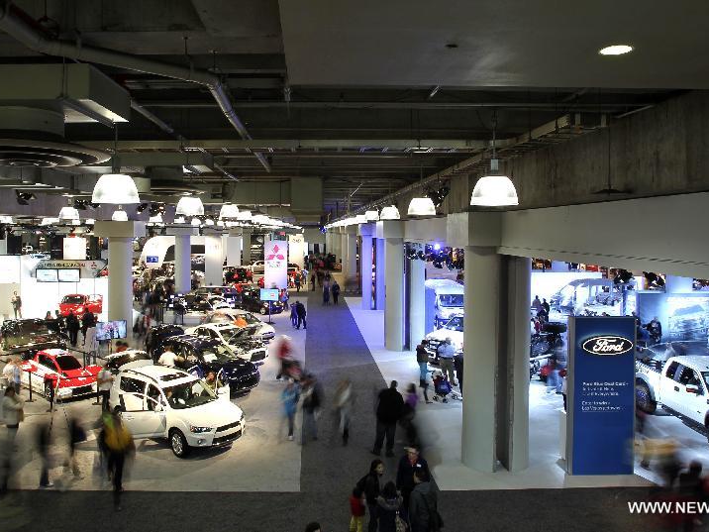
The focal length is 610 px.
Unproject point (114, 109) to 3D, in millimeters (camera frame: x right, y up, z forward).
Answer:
(-2320, 1511, 5818)

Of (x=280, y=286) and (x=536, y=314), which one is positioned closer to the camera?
(x=536, y=314)

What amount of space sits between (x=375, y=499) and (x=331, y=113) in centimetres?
573

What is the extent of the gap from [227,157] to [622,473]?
9.76 meters

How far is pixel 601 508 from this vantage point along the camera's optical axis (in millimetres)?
9521

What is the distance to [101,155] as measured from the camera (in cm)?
569

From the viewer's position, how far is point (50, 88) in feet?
16.9

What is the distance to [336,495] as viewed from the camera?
32.7ft

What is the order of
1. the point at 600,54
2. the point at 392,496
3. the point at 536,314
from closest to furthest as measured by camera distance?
the point at 600,54
the point at 392,496
the point at 536,314

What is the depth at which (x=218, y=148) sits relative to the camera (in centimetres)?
962

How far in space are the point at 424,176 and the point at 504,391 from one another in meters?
7.80

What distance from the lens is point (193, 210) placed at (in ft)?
39.7

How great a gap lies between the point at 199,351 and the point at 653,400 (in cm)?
1224

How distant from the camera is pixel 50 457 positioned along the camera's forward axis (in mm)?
11341

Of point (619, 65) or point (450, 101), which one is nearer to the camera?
point (619, 65)

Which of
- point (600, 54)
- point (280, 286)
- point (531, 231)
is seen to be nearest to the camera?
point (600, 54)

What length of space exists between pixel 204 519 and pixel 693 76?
8.38 meters

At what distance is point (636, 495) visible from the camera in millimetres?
10022

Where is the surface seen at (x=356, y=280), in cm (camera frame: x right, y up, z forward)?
(18, -119, 4900)

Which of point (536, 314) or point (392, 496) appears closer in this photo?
point (392, 496)

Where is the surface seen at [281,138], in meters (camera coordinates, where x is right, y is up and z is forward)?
(-1.17, 2.05, 9.74)

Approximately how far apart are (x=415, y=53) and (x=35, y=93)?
11.5 feet

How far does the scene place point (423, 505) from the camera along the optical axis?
727 centimetres
